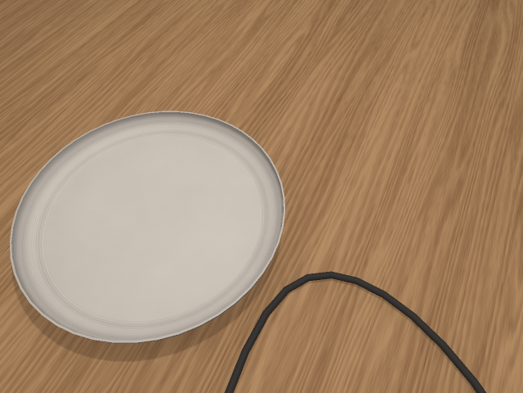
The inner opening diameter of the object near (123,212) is 185 mm.
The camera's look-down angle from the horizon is 55°.
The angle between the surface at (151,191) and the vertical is 90°.
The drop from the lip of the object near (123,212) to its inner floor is 13 mm.
